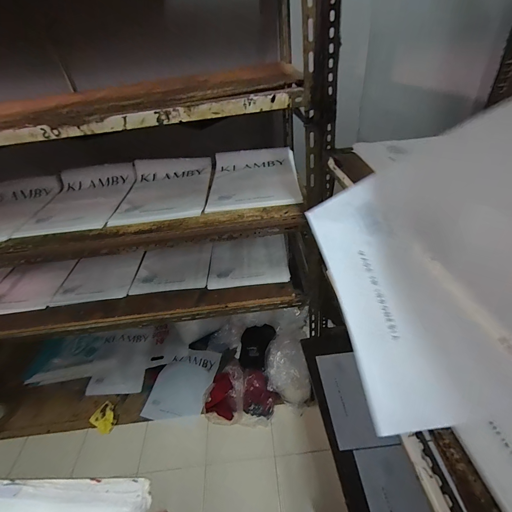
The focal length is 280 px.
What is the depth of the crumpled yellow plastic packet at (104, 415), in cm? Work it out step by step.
Endpoints: (113, 404), (92, 427)
True size ≈ 15.4 cm
Apparent size = √((113 - 92)² + (427 - 404)²) = 31 px
Distance from the camera = focal length × true size / apparent size = 280 × 15.4 / 31 = 139.1 cm
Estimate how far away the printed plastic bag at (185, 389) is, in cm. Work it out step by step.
Endpoints: (141, 416), (221, 355)
True size ≈ 53.9 cm
Apparent size = √((221 - 141)² + (416 - 355)²) = 101 px
Distance from the camera = focal length × true size / apparent size = 280 × 53.9 / 101 = 149.4 cm
